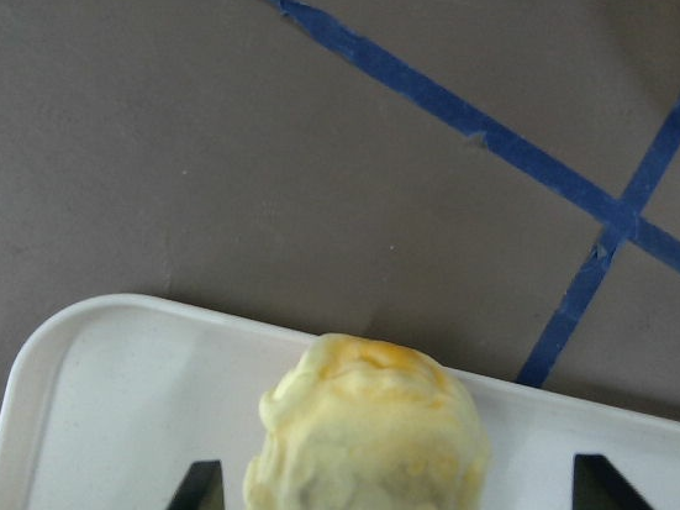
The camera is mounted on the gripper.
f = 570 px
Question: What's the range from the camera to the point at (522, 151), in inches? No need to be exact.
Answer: 8 in

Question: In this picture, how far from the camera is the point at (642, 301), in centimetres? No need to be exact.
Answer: 21 cm

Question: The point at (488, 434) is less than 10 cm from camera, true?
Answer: Nope

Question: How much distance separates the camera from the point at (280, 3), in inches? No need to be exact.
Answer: 7 in

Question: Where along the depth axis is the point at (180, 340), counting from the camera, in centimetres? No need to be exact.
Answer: 18 cm

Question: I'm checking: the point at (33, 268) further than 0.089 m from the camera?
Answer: Yep

